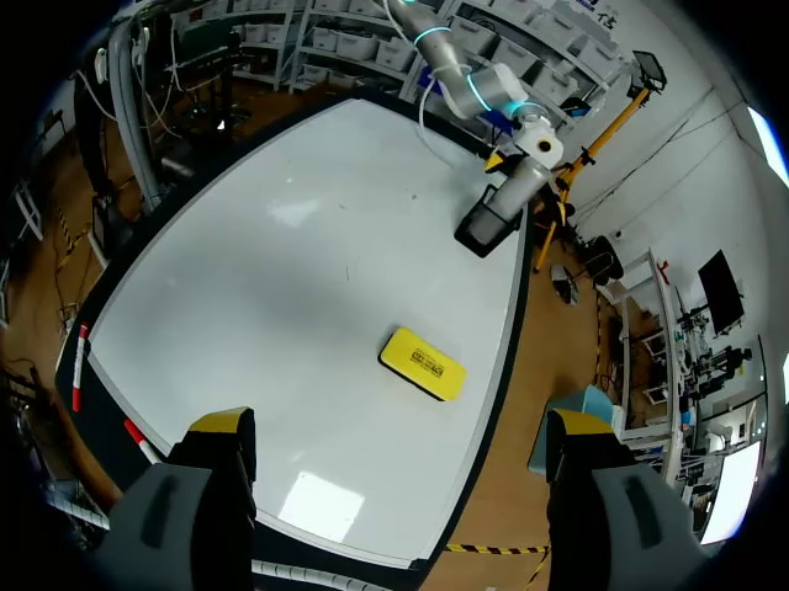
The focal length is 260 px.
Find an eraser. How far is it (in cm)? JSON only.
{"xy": [422, 365], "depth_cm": 31.5}
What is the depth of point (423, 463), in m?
0.284
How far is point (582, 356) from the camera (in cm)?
160.8
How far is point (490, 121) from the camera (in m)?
1.459
